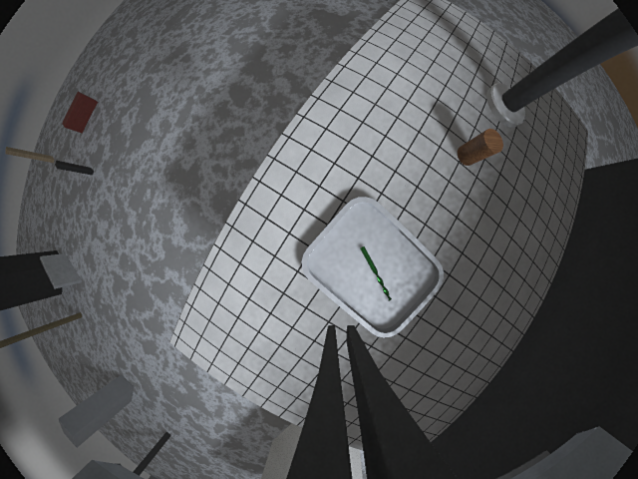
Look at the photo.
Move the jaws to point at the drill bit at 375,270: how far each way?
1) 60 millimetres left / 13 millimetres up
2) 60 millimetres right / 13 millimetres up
2
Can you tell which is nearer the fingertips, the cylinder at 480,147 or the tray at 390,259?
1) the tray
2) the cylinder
1
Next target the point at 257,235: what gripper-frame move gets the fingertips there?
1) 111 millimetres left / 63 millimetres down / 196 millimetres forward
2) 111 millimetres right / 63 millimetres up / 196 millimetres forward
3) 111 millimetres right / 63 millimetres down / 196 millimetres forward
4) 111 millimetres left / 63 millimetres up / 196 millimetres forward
4
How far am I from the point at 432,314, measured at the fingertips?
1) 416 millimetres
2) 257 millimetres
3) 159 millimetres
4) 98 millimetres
2
